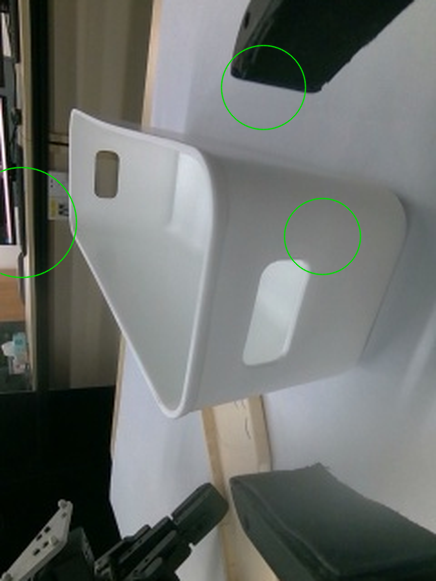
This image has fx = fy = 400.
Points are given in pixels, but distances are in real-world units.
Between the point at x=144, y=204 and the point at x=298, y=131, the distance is 18 cm.
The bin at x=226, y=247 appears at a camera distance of 12 cm.
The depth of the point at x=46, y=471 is 151 cm.
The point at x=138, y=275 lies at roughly 27 cm from the camera.
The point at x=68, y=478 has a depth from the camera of 154 cm.
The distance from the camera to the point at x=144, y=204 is 38 cm.
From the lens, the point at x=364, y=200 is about 15 cm away.
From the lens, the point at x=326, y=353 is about 17 cm away.
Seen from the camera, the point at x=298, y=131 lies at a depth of 23 cm.
